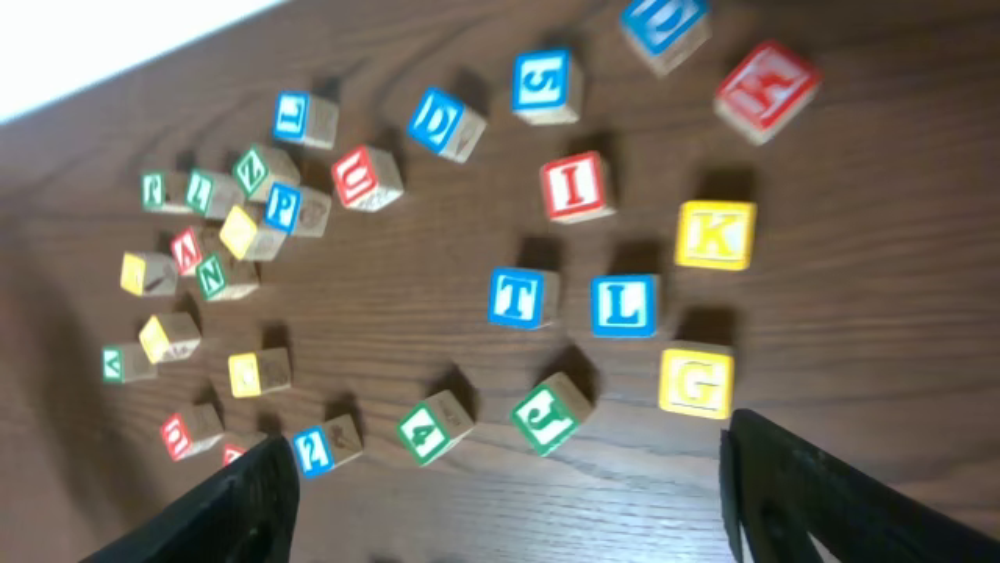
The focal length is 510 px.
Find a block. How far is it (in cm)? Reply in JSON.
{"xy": [769, 88], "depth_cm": 22.2}
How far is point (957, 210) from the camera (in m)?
0.218
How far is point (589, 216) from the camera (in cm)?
27.6
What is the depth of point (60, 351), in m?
0.537
